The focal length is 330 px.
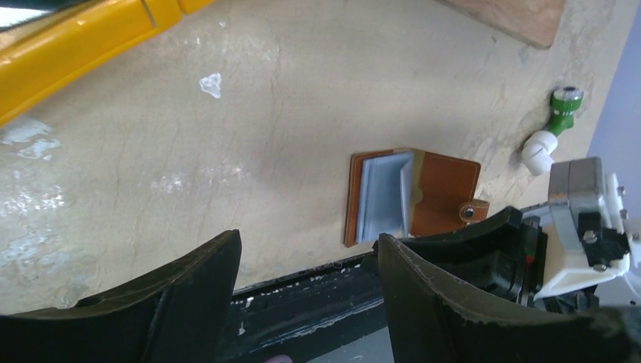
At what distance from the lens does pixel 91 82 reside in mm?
193

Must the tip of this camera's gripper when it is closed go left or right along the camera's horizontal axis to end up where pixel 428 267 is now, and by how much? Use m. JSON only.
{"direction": "right", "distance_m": 0.040}

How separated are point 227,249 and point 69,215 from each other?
152 mm

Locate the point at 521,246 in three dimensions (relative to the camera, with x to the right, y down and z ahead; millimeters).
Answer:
(122, 39, 201)

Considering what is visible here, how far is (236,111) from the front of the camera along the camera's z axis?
0.808 ft

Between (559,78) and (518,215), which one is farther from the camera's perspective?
(559,78)

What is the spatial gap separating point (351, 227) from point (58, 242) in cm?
24.2

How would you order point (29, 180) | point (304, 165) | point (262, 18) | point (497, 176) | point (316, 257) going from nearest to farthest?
point (29, 180)
point (262, 18)
point (304, 165)
point (316, 257)
point (497, 176)

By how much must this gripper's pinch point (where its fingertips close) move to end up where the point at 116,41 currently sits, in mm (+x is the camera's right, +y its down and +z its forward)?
(-95, -95, 10)

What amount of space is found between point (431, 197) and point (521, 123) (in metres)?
0.242

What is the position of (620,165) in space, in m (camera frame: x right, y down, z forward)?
(0.598, -0.039, 0.652)

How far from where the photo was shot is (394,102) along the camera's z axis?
0.332 m

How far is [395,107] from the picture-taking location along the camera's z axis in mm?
335

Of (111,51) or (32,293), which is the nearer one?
(111,51)

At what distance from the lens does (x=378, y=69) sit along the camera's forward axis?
308 millimetres

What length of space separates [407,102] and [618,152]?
593 mm

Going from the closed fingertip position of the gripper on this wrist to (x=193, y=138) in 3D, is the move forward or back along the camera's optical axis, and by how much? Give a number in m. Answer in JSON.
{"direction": "forward", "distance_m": 0.087}

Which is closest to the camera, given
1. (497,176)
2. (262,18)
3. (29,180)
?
(29,180)

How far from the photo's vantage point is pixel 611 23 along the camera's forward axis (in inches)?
21.72

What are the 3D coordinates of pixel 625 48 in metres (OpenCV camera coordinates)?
(0.577, -0.261, 0.619)

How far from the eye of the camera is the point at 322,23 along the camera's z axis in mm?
263

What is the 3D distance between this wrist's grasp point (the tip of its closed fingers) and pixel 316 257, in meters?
0.200

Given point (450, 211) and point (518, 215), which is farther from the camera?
point (450, 211)

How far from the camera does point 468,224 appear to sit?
1.136 feet

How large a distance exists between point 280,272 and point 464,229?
0.581 ft

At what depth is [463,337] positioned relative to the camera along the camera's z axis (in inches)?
2.36

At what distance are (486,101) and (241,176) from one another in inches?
13.15
